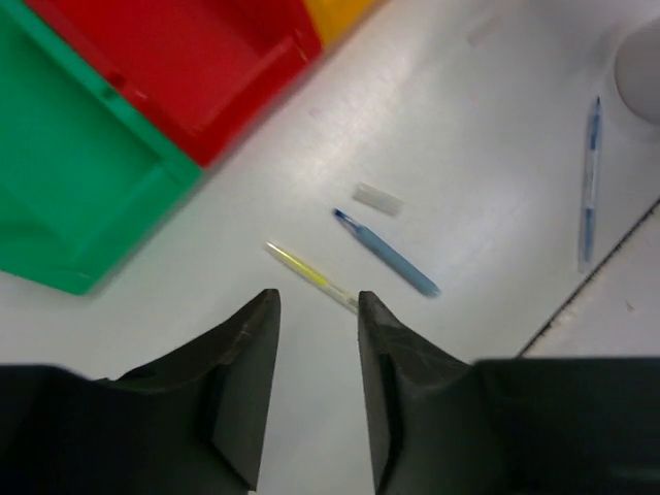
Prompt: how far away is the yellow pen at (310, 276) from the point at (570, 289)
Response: 22.1cm.

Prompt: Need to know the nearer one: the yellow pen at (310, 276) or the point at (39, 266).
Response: The point at (39, 266).

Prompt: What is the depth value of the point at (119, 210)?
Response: 25.6cm.

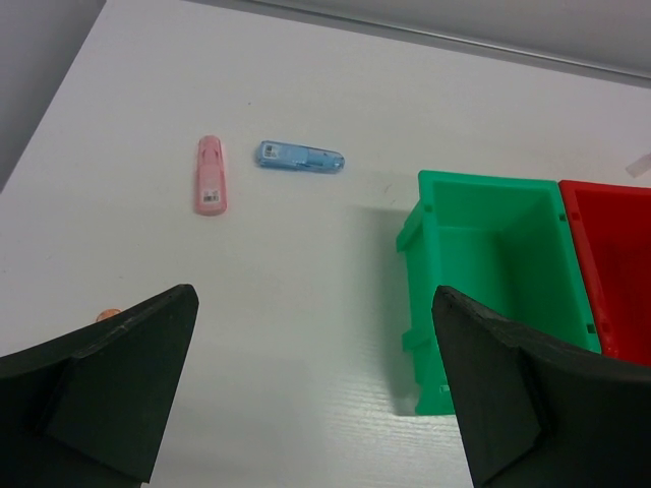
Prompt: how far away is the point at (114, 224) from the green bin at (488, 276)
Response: 34.1cm.

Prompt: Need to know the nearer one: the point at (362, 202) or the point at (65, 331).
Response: The point at (65, 331).

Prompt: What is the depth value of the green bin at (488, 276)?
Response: 36.7cm.

